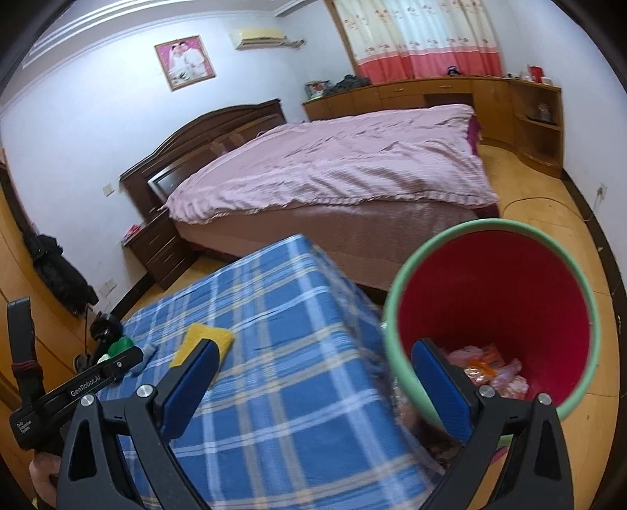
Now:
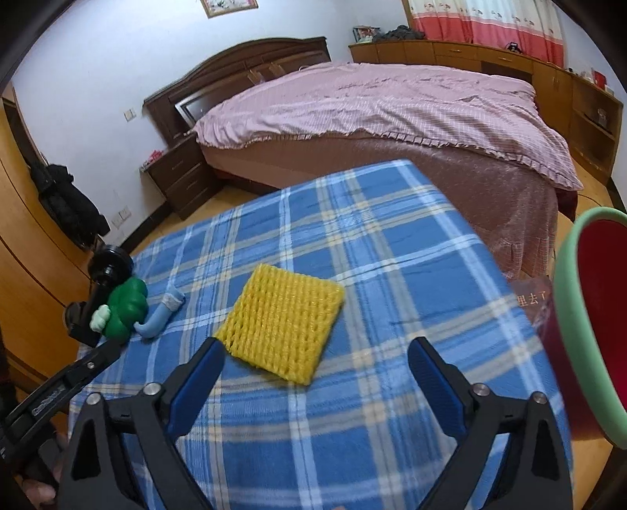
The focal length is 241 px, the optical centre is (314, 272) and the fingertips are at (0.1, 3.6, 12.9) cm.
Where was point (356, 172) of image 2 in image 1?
[261, 252]
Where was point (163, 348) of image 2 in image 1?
[144, 378]
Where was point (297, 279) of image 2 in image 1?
[210, 329]
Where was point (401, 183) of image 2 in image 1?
[285, 257]
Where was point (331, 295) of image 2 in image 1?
[227, 338]
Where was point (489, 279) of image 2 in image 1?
[320, 316]
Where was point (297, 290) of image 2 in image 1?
[211, 336]
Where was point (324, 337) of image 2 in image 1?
[221, 360]
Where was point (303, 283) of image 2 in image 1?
[215, 332]
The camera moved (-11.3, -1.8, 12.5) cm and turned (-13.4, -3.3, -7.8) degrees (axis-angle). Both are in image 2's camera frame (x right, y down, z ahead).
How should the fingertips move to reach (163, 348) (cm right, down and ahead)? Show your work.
Same point in image 1: (144, 378)
Lens distortion: too large to triangulate
Depth by eye: about 19.9 cm
Right of the camera: about -15.2 cm
Down from the camera: about 7.6 cm
Offset = (right, down, depth) - fingertips = (-15.2, 7.6, 19.9) - (0.1, 3.6, 12.9) = (-15.3, 4.0, 7.0) cm
If I closed now, would that point be between the fingertips? no
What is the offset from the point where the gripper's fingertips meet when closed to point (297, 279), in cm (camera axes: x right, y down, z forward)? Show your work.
Same point in image 1: (210, 329)
Lens distortion: too large to triangulate
Depth by eye: about 17.9 cm
Right of the camera = (x - centre x) * depth / focal length = (297 - 314) * 17.9 / 241 = -1.3 cm
Down from the camera = (y - centre y) * depth / focal length = (279 - 272) * 17.9 / 241 = 0.5 cm
Offset = (right, down, depth) - fingertips = (-1.3, 0.5, 17.9) - (0.1, 3.6, 12.9) = (-1.4, -3.1, 5.0) cm
If I closed now, would that point be between the fingertips? no
